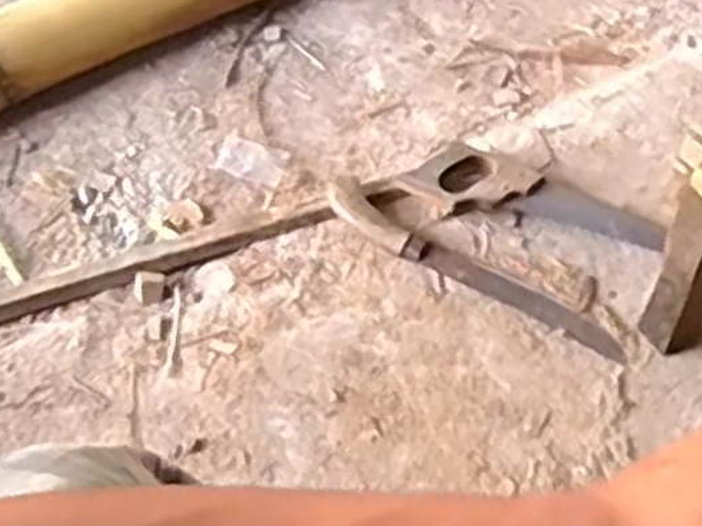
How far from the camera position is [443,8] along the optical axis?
1.404 metres

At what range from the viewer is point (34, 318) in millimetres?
1127

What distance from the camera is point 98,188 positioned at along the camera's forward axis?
1.237m

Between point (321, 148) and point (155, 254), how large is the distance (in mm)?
262

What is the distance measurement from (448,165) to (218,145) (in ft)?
1.034

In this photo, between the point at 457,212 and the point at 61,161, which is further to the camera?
the point at 61,161

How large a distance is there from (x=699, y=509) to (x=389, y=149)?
37.65 inches

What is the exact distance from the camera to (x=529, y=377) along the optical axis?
3.375 ft

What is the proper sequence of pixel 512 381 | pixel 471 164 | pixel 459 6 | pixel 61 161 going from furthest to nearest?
pixel 459 6, pixel 61 161, pixel 471 164, pixel 512 381

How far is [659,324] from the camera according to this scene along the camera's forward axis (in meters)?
1.001

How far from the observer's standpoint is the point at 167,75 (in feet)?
4.436

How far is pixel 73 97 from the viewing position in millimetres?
1336

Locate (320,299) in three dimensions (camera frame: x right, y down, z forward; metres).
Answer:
(-0.034, 0.040, 1.094)

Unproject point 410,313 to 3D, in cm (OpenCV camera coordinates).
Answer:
(6.3, 5.3, 107.6)

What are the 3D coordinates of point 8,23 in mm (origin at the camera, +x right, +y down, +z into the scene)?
(-440, -308, 1247)

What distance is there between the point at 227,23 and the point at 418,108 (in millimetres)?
315

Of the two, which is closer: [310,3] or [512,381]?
[512,381]

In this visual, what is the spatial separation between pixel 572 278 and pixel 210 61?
0.598 metres

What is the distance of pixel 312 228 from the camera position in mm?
1155

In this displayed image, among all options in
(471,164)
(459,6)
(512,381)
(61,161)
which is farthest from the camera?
(459,6)

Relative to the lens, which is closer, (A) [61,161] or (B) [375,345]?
(B) [375,345]

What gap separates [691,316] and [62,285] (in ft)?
2.228

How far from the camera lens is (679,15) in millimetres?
1366
